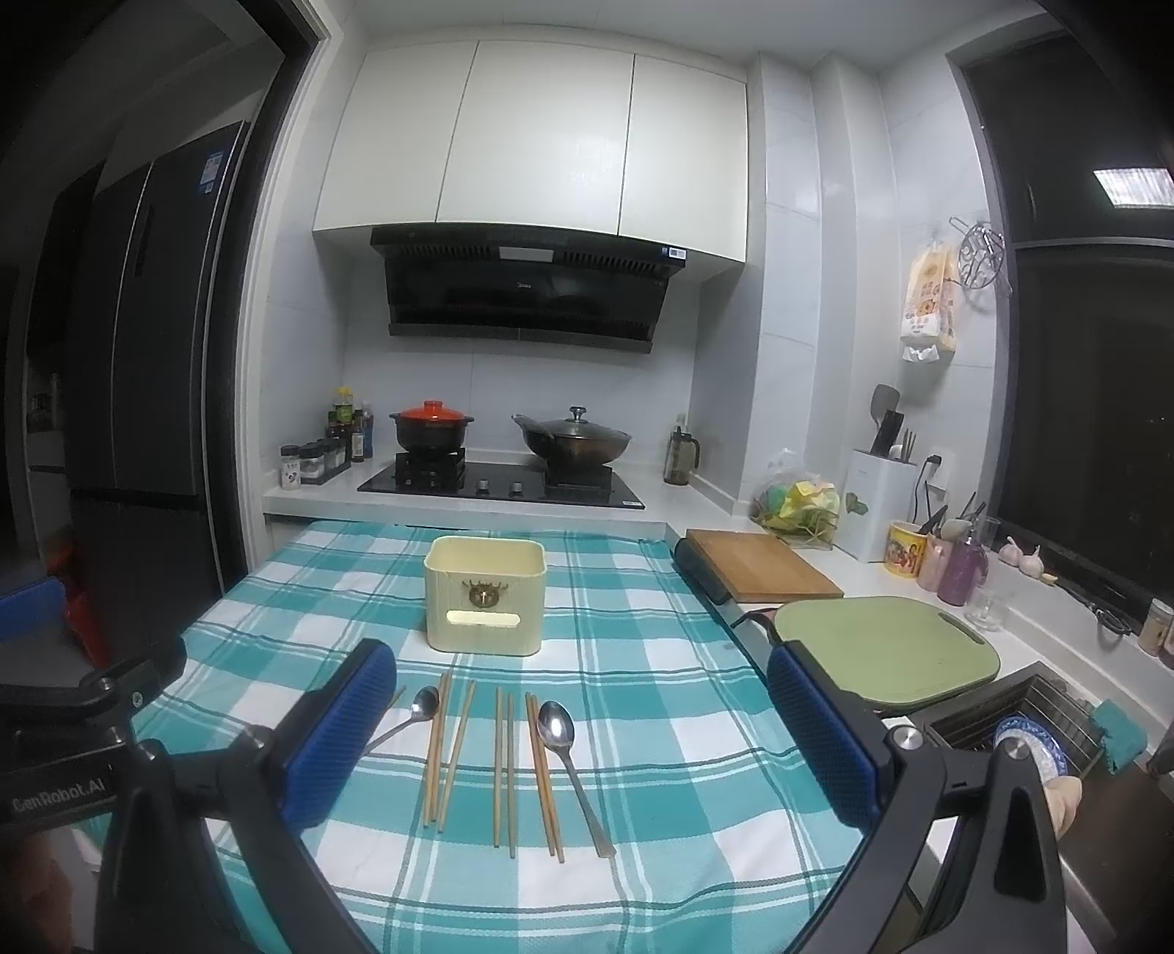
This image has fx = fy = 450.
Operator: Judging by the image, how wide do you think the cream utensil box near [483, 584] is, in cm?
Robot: 15.7 cm
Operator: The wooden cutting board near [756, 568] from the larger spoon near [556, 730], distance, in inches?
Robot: 19.5 in
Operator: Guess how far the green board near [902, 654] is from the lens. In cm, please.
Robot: 50.3 cm
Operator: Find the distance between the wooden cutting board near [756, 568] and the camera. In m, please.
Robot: 0.772 m
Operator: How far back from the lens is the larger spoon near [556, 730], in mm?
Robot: 441 mm
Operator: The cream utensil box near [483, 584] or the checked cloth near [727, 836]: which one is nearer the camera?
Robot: the checked cloth
